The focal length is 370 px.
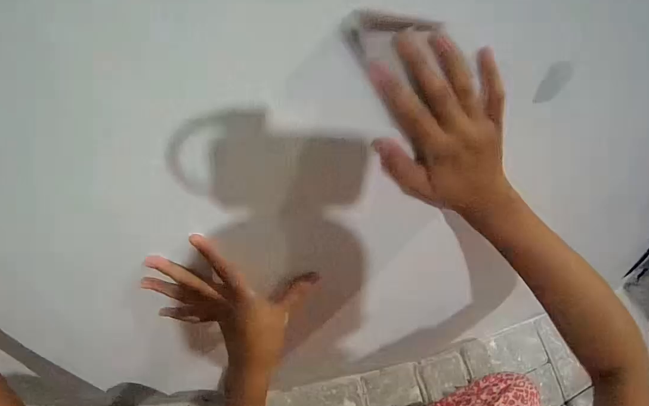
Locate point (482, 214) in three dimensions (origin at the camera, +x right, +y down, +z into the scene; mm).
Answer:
(133, 8, 288)

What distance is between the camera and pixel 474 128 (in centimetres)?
25.3

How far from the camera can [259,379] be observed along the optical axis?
12.57 inches

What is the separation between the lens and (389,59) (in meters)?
0.228

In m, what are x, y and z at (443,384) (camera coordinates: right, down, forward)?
(0.243, 0.347, 0.628)

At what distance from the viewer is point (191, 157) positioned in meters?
0.241

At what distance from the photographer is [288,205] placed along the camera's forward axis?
298mm

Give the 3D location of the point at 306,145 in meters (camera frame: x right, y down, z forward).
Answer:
(-0.013, -0.041, 0.260)

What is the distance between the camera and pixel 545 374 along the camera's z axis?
0.633 meters

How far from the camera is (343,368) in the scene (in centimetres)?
60.3

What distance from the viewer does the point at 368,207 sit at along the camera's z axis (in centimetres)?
32.4

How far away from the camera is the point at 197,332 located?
1.361ft
